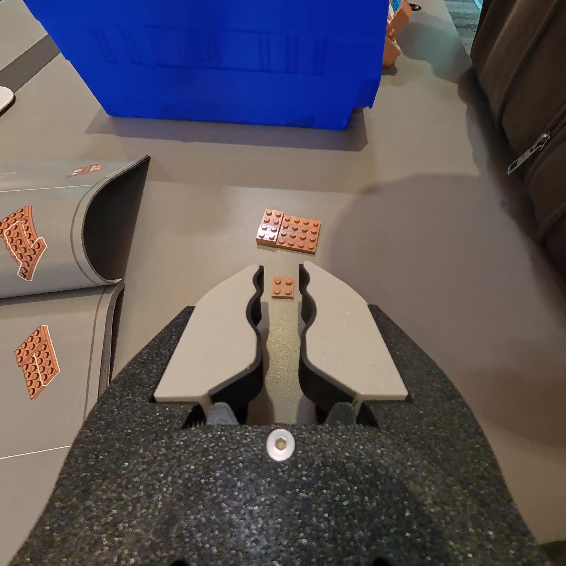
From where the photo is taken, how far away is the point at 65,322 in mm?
150

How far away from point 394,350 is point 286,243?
0.132 meters

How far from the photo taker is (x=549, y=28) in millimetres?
188

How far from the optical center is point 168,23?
187mm

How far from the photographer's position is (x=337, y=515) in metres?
0.041

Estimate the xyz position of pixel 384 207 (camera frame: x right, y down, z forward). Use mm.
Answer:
(92, -69, 215)

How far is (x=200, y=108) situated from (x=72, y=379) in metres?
0.267

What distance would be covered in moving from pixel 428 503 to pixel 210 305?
81 mm

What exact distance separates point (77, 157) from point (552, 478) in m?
0.432

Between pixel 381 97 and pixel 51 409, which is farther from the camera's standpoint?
pixel 381 97

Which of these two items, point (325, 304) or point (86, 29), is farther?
point (86, 29)

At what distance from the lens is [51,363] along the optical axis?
0.141 metres

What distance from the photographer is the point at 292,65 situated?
0.207 m

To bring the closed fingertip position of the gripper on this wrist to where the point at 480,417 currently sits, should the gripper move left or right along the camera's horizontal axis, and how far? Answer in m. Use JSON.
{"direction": "right", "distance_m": 0.119}

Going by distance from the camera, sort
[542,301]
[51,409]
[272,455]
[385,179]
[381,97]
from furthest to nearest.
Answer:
[381,97] → [385,179] → [542,301] → [51,409] → [272,455]

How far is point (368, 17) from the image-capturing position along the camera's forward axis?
0.573 feet

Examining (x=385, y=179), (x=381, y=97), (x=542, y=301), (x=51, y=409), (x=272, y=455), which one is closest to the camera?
(x=272, y=455)

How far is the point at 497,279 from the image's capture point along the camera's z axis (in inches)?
7.25

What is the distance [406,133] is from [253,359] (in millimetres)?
306

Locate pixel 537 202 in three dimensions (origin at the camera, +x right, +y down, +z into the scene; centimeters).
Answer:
(21.5, -6.7, 20.0)

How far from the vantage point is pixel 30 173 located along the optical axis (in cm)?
19.3

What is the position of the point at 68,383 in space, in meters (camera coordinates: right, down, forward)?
(-0.124, 0.059, 0.138)

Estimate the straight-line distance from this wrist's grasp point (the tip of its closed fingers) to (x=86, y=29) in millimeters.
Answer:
259

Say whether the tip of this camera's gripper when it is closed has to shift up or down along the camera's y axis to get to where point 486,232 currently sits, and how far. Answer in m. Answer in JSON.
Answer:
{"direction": "up", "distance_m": 0.034}

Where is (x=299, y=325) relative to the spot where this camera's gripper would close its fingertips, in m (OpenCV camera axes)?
(0.012, 0.039, 0.021)

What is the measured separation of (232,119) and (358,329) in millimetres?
275

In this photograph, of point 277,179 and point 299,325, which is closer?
point 299,325
